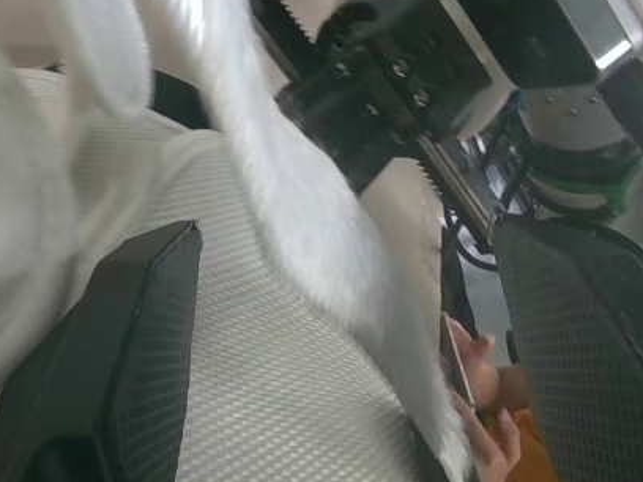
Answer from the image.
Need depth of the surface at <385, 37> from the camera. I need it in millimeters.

Approximately 166 mm.

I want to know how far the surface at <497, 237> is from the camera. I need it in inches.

Depth: 4.0 in.

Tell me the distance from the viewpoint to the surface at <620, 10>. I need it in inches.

Maybe 5.2 in.

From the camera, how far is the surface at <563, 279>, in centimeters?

The depth is 7.7 cm.

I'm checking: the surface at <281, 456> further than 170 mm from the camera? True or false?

False.

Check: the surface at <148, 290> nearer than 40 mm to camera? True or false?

False.

